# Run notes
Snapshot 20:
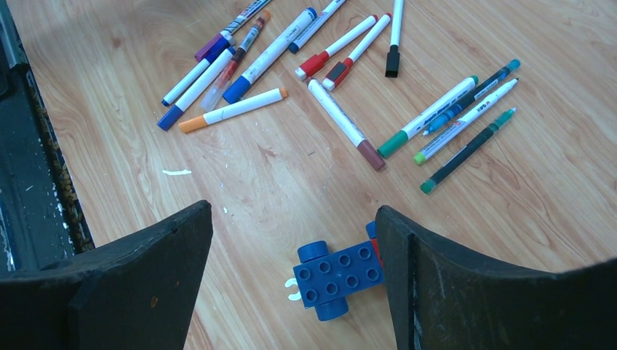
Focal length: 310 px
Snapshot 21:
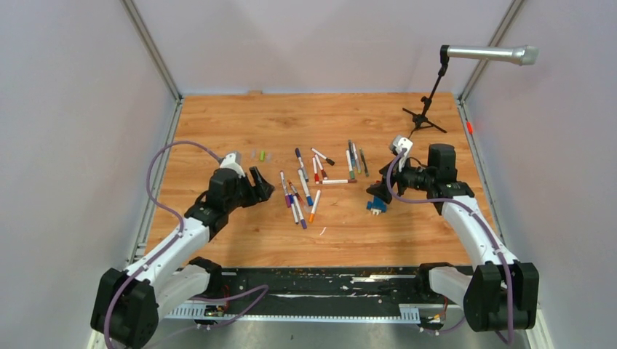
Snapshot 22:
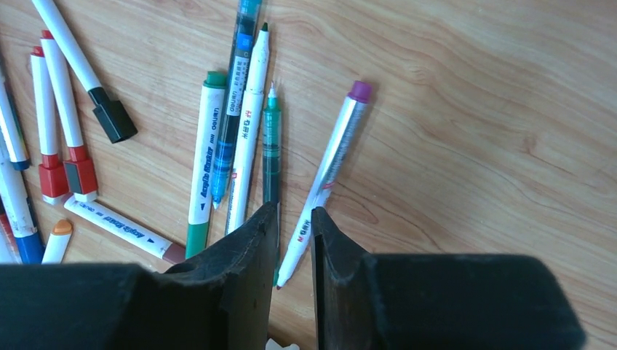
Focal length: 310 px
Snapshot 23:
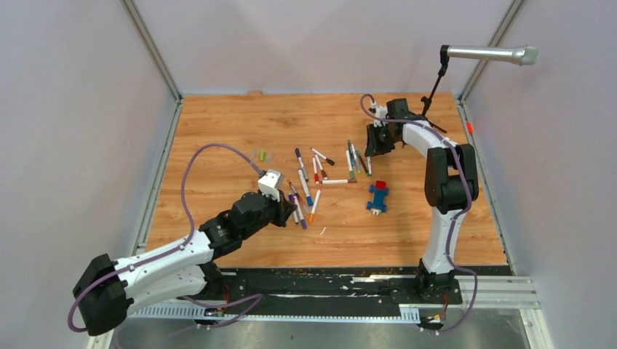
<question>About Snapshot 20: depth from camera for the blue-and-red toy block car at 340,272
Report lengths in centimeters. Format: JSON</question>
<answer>{"result_cm": 23.4}</answer>
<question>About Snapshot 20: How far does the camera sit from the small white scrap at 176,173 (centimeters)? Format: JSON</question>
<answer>{"result_cm": 33.2}</answer>
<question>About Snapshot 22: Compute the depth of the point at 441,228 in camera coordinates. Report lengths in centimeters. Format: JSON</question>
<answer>{"result_cm": 15.7}</answer>
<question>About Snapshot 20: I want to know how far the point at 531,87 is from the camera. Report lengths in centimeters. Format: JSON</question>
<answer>{"result_cm": 30.2}</answer>
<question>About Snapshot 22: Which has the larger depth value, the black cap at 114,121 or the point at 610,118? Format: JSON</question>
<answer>{"result": "black cap at 114,121"}</answer>
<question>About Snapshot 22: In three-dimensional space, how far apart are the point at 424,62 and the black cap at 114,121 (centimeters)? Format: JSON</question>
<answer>{"result_cm": 17.5}</answer>
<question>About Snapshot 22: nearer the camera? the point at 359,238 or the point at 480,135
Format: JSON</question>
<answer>{"result": "point at 480,135"}</answer>
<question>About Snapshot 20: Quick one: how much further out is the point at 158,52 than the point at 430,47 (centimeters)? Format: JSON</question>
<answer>{"result_cm": 5.4}</answer>
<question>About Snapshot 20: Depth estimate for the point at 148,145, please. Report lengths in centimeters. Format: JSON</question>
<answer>{"result_cm": 34.7}</answer>
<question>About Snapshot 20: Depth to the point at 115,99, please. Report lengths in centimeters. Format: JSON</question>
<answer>{"result_cm": 37.3}</answer>
